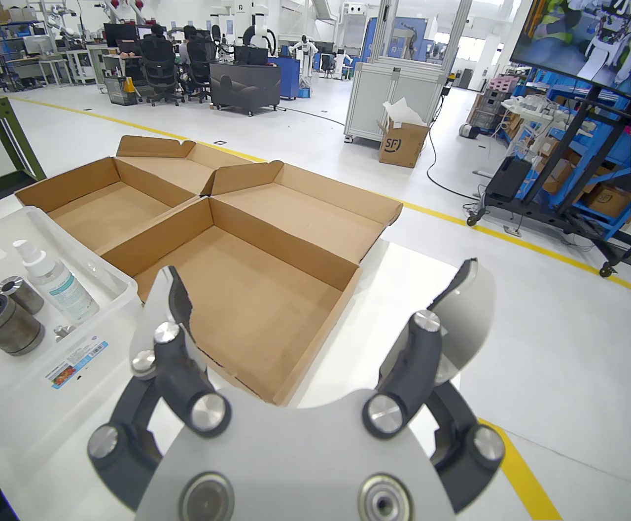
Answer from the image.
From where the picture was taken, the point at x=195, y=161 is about 70 centimeters away.
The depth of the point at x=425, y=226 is 161 centimeters.
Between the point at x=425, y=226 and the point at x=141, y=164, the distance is 162 centimeters.
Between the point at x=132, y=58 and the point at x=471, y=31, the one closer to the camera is the point at x=132, y=58.
